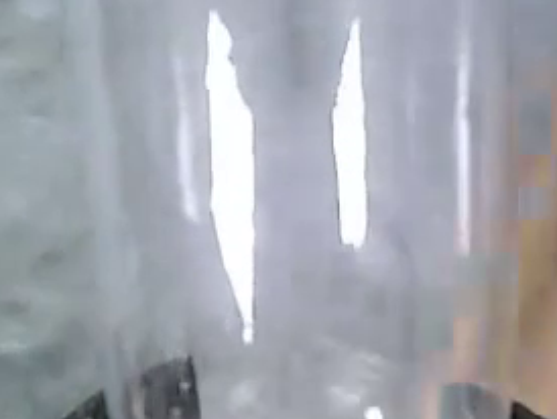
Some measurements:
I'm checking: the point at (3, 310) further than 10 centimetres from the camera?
Yep.
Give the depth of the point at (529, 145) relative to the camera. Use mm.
About 240 millimetres.
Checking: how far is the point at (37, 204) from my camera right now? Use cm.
About 25.3 centimetres.
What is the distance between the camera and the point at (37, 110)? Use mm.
About 253 millimetres.
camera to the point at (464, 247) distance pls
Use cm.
About 22.8 centimetres.
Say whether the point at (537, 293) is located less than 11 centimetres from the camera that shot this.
Nope.
